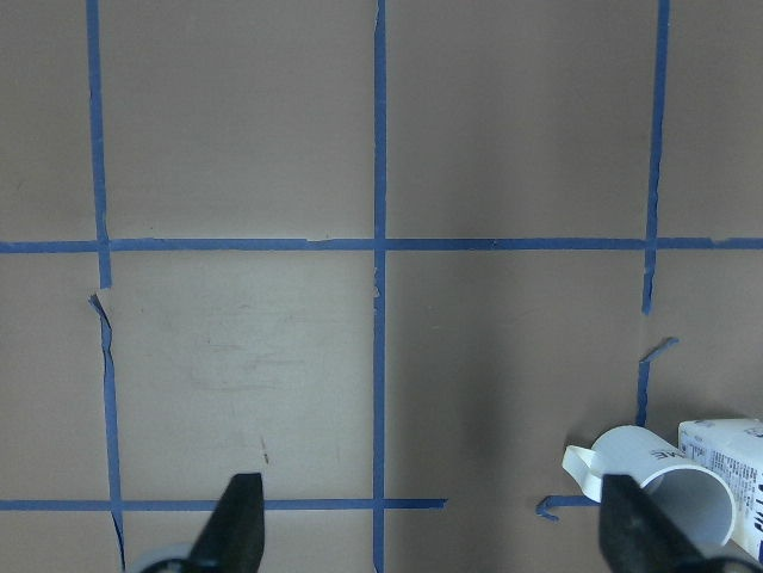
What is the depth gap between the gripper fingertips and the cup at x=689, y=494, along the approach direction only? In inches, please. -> 11.2
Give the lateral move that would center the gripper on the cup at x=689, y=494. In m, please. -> right 0.239
